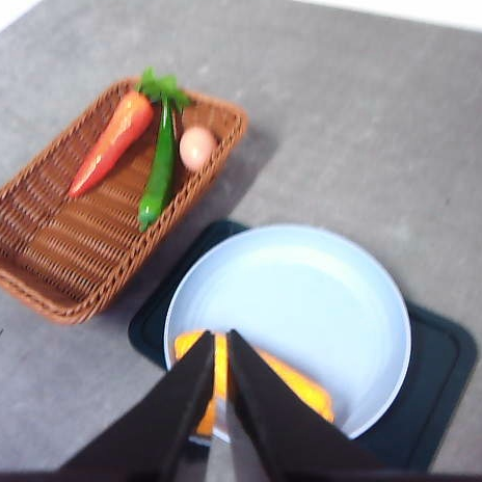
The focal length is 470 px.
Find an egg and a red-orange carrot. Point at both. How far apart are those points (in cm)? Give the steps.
Egg: at (196, 143), depth ≈ 50.8 cm
Red-orange carrot: at (132, 117), depth ≈ 54.0 cm
Gap in the image plane ≈ 8.3 cm
Depth gap = 54.0 − 50.8 = 3.2 cm
Distance = √(gap in the image plane² + depth gap²) = √(8.3² + 3.2²) = 8.9 cm
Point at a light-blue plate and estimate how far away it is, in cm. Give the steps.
Location: (308, 297)
Opposite edges: (186, 275), (408, 361)
Size in pixels = √((408 − 186)² + (361 − 275)²) = 238 px
True size ≈ 19.7 cm
Distance from the camera = focal length × true size ÷ size in pixels = 470 × 19.7 ÷ 238 = 38.9 cm
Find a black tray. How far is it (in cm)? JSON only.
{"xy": [407, 435], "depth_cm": 34.9}
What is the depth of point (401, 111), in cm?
55.7
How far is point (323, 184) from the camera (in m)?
0.51
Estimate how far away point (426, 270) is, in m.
0.43
